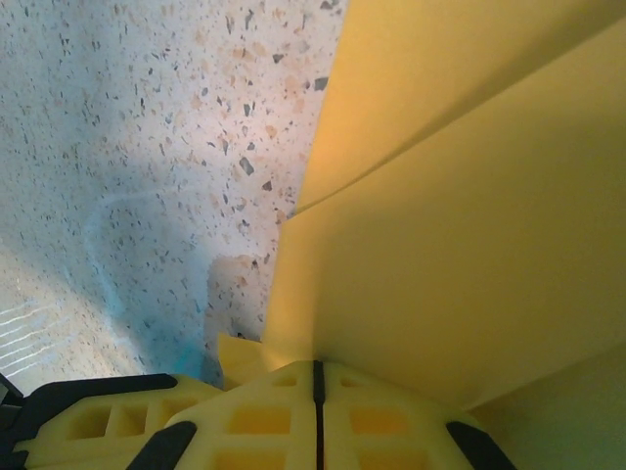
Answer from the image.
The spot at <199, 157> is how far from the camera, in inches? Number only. 4
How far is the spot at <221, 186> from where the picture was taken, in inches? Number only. 4
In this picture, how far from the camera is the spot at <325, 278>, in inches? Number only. 3
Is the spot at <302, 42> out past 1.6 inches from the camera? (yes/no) Yes
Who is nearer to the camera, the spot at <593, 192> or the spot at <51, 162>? spot at <593, 192>
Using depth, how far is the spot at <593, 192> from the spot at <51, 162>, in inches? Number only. 8
